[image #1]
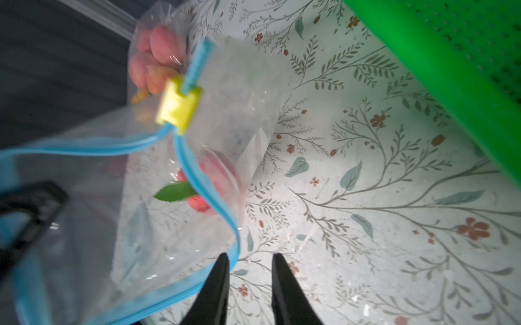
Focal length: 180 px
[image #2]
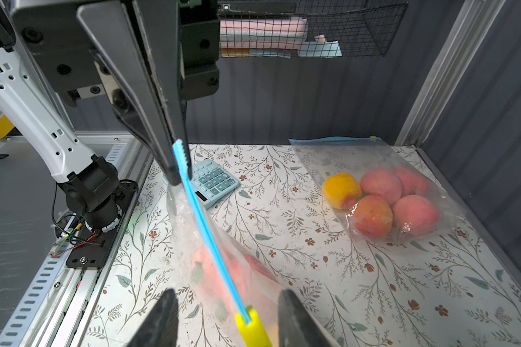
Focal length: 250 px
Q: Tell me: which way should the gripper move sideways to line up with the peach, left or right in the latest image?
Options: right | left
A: right
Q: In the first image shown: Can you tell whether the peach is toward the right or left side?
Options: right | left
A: left
